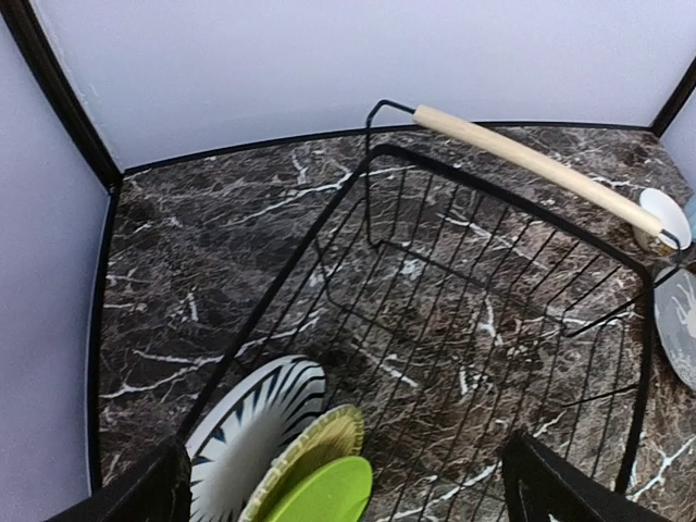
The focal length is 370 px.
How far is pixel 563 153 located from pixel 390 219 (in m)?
0.364

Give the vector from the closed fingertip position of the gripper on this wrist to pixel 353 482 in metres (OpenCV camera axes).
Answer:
(0.010, 0.125, 0.175)

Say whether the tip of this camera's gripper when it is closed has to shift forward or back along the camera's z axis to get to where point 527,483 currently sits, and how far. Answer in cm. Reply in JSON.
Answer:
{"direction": "back", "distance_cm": 1.7}

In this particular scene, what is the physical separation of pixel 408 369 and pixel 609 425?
0.893 feet

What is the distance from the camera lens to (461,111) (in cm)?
58.6

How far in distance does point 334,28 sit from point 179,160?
308 millimetres

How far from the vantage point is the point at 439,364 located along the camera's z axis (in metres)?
0.389

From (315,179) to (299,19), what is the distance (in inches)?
8.85

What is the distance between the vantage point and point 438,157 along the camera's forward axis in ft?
1.770

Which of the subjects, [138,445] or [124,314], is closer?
[138,445]

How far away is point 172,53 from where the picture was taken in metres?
0.410

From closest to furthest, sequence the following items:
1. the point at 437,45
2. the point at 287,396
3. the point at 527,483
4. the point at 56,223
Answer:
the point at 527,483 < the point at 287,396 < the point at 56,223 < the point at 437,45

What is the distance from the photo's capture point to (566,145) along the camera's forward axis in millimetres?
571

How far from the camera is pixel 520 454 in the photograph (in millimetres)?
82

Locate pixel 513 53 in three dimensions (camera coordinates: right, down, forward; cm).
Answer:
(28.0, -33.3, 48.8)

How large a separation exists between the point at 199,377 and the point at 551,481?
382mm

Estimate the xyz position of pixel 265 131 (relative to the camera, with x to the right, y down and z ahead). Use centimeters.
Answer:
(-11.6, -20.8, 56.1)

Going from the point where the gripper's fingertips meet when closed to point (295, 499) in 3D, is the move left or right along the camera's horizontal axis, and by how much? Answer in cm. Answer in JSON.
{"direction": "left", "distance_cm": 3.0}

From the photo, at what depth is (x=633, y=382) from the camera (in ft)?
1.195

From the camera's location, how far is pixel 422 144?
1.817ft

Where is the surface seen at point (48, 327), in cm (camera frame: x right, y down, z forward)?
(-35.4, 8.0, 35.4)

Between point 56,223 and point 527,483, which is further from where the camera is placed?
point 56,223

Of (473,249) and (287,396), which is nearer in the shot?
(287,396)

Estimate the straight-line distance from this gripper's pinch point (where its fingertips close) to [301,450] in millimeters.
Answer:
139

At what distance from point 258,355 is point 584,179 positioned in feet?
1.188

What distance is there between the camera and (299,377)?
10.42 inches

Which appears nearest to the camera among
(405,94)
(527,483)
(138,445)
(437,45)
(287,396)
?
(527,483)
